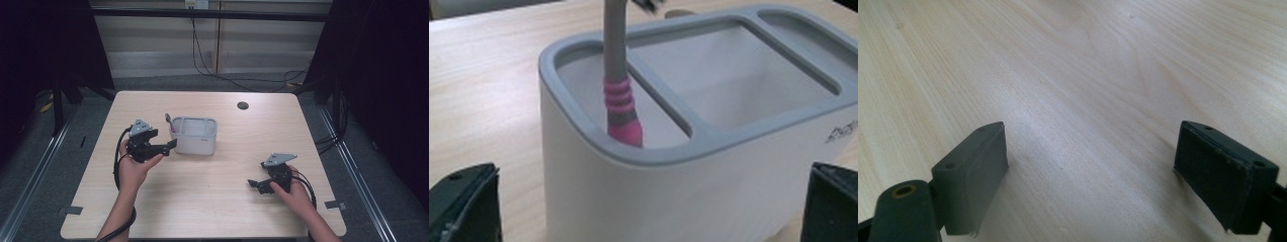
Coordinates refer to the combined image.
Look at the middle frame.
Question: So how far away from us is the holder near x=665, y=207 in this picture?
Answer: 13.7 cm

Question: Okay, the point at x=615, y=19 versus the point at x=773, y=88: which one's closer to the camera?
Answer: the point at x=615, y=19

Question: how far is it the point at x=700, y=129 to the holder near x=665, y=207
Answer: 2.9 cm

